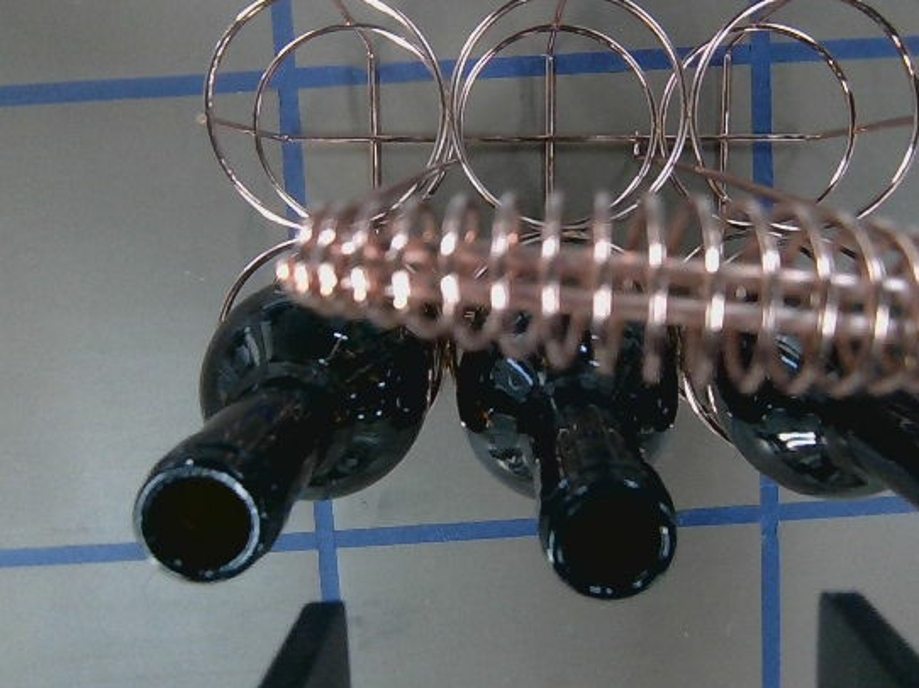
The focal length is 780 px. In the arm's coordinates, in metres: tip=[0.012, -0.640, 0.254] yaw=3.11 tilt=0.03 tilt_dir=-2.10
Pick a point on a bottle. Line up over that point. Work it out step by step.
Bottle: pixel (246, 468)
Spot straight below the gripper: (538, 404)
Offset right in the picture: about -0.064 m
Offset up in the picture: about 0.033 m, ignoring height (the point only appears below the landing spot because of the viewpoint)
Picture right, in the arm's axes = (cos(yaw), sin(yaw)) = (cos(3.11), sin(3.11)) = (-1.000, 0.032)
Picture up, in the arm's axes = (-sin(yaw), cos(yaw)) = (-0.032, -1.000)
Move = offset right * picture right + offset up * picture up = -0.064 * (-1.000, 0.032) + 0.033 * (-0.032, -1.000) = (0.063, -0.035) m
Goal = tip + move = (0.012, -0.640) + (0.063, -0.035) = (0.075, -0.675) m
Distance to move = sqrt(0.063^2 + (-0.035)^2) = 0.072 m
Lined up to begin with (within 0.02 m)? 0.072 >= 0.02, so no
